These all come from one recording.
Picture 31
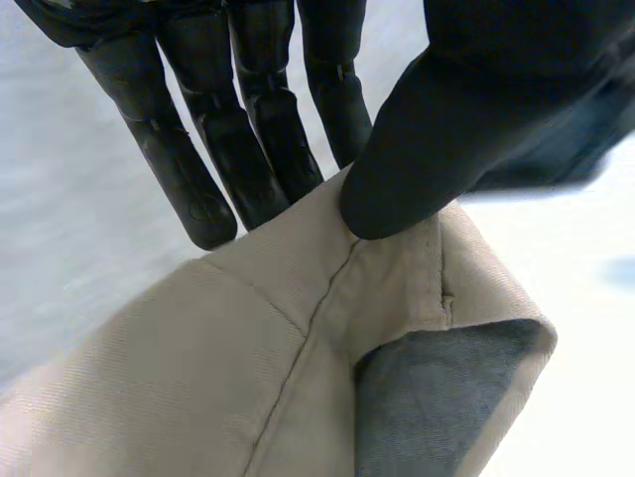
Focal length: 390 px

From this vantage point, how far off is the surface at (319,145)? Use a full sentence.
The distance between the lens and the surface at (319,145) is 0.778 m.
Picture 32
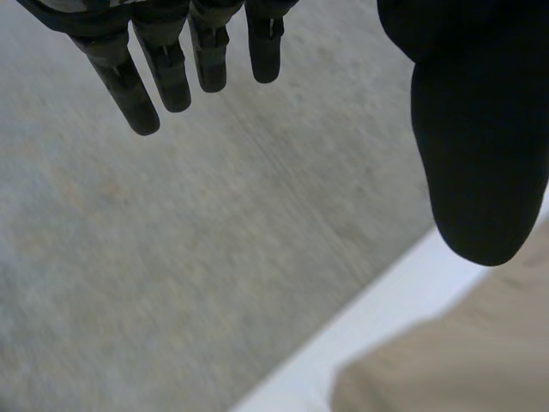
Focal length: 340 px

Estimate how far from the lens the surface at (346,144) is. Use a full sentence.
The depth at the surface at (346,144) is 0.632 m.
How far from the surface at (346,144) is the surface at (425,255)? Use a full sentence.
Measured point to point, the surface at (425,255) and the surface at (346,144) are 0.243 m apart.
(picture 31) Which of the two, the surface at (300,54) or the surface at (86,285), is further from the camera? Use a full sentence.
Of the two, the surface at (300,54) and the surface at (86,285), the farther is the surface at (300,54).
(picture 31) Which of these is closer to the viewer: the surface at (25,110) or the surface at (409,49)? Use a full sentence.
Between the surface at (409,49) and the surface at (25,110), the nearer to the camera turns out to be the surface at (25,110).
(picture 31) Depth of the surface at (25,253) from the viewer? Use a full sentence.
The surface at (25,253) appears at a camera distance of 0.478 m.
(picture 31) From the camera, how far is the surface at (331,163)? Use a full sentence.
In camera coordinates, the surface at (331,163) has a depth of 0.799 m.
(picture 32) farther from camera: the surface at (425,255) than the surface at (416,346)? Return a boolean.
True
